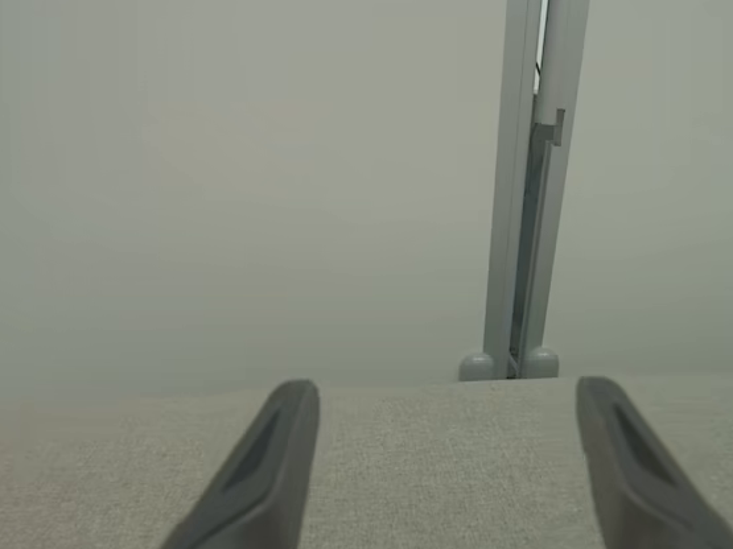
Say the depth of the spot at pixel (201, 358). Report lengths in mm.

About 724 millimetres.

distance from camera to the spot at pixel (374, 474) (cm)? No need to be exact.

About 33 centimetres.

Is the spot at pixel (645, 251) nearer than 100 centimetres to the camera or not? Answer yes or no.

Yes.

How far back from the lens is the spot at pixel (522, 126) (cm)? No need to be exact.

About 63 centimetres.

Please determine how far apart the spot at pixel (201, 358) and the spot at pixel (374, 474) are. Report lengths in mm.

About 435 millimetres.

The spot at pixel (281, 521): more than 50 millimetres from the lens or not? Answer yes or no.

Yes.

